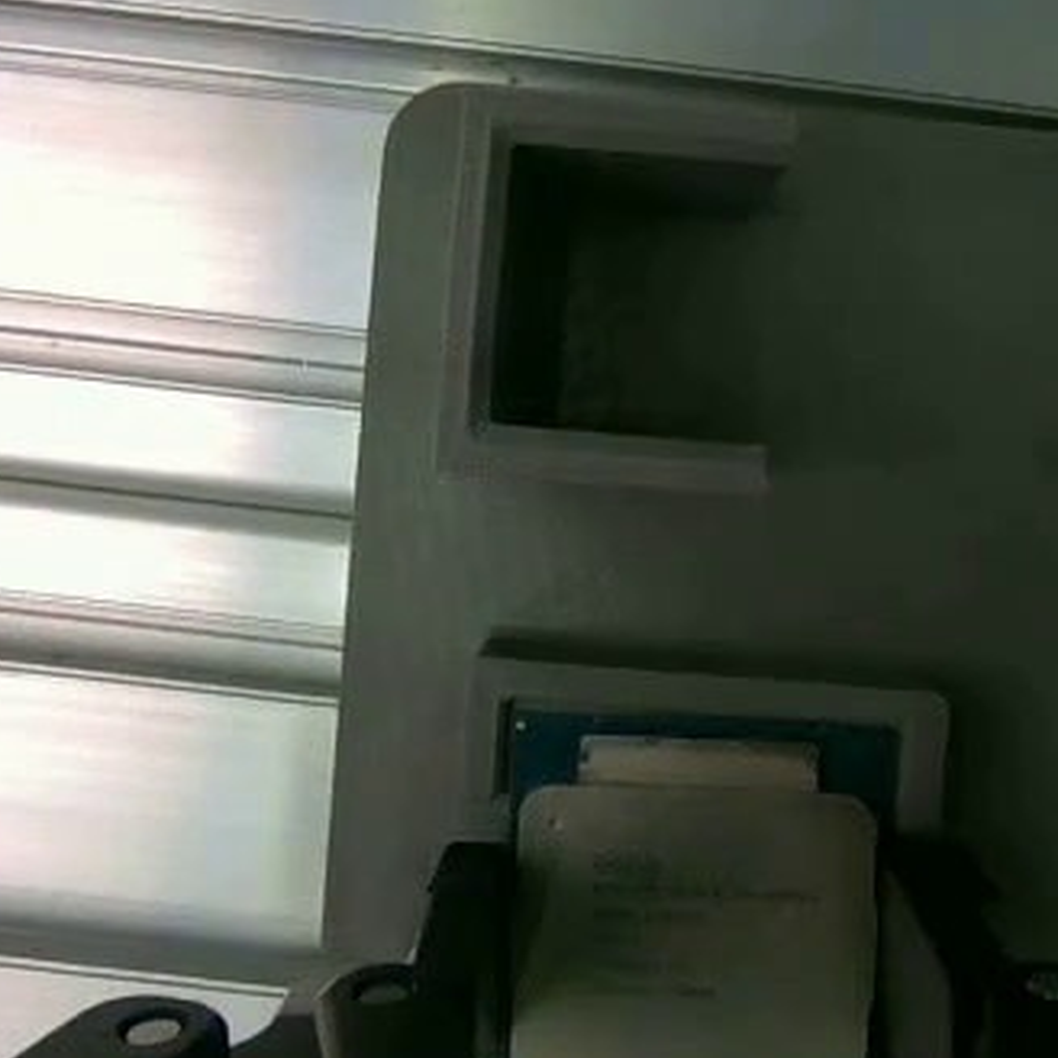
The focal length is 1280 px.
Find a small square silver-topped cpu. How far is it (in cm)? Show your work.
Location: (695, 920)
Endpoints: (523, 956), (871, 967)
Span in the image = sqrt((871 - 523)^2 + (967 - 956)^2) = 348 px
True span: about 4.1 cm
Distance = focal length * true span / span in the image = 1280 * 4.1 / 348 = 15.1 cm
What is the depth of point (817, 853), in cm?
15.0
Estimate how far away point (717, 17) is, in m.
0.170
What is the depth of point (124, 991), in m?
0.165
